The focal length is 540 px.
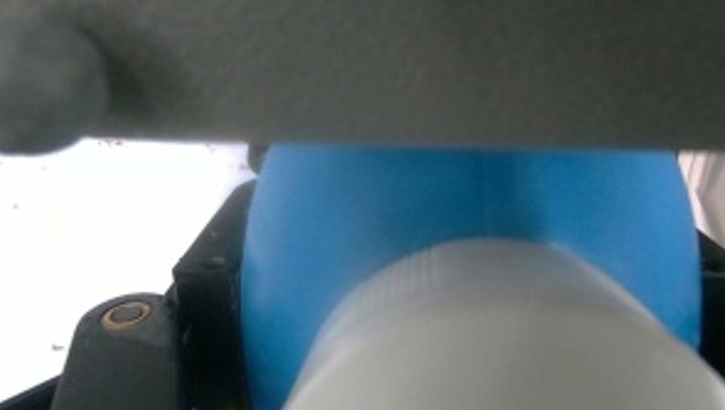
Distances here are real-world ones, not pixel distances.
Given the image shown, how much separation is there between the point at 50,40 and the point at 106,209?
0.261m

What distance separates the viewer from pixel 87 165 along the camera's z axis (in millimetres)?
279

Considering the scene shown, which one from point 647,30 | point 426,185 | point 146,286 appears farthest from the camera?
point 146,286

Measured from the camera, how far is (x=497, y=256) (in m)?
0.075

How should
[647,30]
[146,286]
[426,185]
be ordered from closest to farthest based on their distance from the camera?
1. [647,30]
2. [426,185]
3. [146,286]

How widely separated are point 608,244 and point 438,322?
0.126 feet

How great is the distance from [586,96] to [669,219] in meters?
0.053

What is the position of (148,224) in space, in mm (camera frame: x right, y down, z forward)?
(-112, 10, 286)

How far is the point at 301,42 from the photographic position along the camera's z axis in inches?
1.91

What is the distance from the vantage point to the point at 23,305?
0.964ft

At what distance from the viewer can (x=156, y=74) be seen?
0.051m

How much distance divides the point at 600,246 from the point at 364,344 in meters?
0.044

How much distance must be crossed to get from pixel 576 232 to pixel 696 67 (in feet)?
0.129

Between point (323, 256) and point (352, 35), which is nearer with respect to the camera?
point (352, 35)

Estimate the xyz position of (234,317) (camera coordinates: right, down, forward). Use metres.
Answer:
(-0.022, 0.019, 0.094)

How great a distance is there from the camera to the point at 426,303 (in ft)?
0.216

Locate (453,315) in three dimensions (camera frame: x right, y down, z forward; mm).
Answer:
(11, 13, 62)

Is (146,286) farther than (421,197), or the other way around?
(146,286)

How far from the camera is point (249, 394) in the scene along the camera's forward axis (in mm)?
95

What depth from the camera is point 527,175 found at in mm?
82

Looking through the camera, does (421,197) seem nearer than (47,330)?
Yes

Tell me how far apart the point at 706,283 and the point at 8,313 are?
325 millimetres

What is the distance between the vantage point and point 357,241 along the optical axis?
0.085 meters
